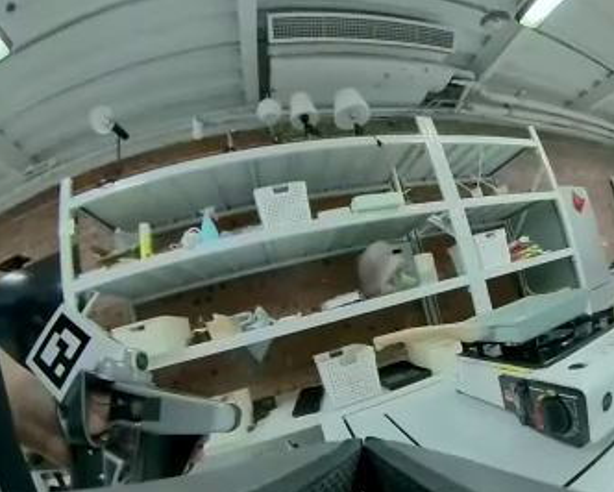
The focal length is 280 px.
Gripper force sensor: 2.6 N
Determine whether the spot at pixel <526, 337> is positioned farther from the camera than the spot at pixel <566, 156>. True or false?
false

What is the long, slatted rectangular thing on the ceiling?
An air vent

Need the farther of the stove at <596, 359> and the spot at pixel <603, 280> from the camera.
the spot at pixel <603, 280>

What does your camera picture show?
It shows a tilted, wide-angle view of white storage shelves full of household items, with a portable stove and pan at the lower right.

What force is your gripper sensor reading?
My gripper force sensor reads 2.6 N.

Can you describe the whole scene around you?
I'm in a room with white metal shelving against a reddish-brown wall, holding baskets, bottles and other household items. In front of the shelves is a white surface with a perforated basket, and a portable stove with a pan on it is on the right. Above are a pale ceiling, a long vent and some lights.

